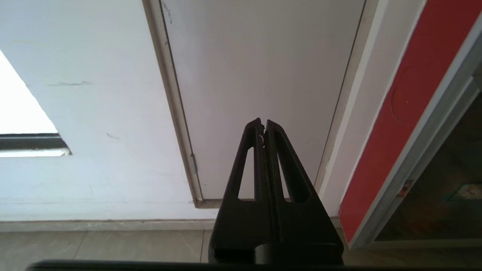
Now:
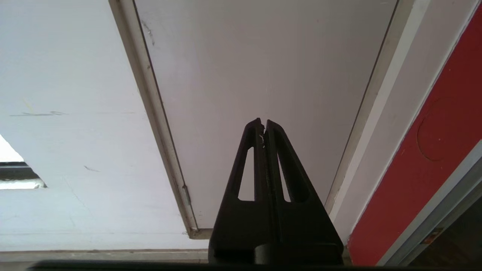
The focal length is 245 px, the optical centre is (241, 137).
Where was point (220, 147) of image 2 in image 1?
[224, 117]
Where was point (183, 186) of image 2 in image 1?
[191, 154]
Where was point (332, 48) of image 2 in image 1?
[318, 27]
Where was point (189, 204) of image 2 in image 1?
[195, 173]
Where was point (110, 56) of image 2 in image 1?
[135, 32]
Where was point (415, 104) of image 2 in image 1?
[389, 75]
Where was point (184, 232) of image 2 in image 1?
[191, 201]
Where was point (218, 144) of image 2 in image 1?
[223, 114]
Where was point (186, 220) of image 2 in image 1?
[193, 190]
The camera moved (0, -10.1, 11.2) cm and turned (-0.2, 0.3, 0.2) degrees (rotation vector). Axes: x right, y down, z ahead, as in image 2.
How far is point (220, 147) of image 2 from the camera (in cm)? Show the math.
Same point in image 1: (224, 117)
Lens distortion: small
Corrected for the turn = (224, 117) rotated by (0.2, -0.3, -0.2) degrees = (223, 116)
Parallax in y = 116 - 147 = -31 px
Pixels from centre = 116 - 137 = -21 px
Depth = (focal length * move down - pixels from centre * move ahead) / parallax = (245 * (-10.1) - (-21) * 11.2) / (-31) = (-2474.5 - (-235.2)) / (-31) = -2239.3 / (-31) = 72.2 cm
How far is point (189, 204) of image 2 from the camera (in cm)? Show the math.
Same point in image 1: (195, 173)
Lens distortion: small
Corrected for the turn = (195, 173) rotated by (0.2, -0.3, -0.2) degrees = (194, 172)
Parallax in y = 172 - 204 = -32 px
Pixels from centre = 172 - 137 = 35 px
Depth = (focal length * move down - pixels from centre * move ahead) / parallax = (245 * (-10.1) - 35 * 11.2) / (-32) = (-2474.5 - 392) / (-32) = -2866.5 / (-32) = 89.6 cm
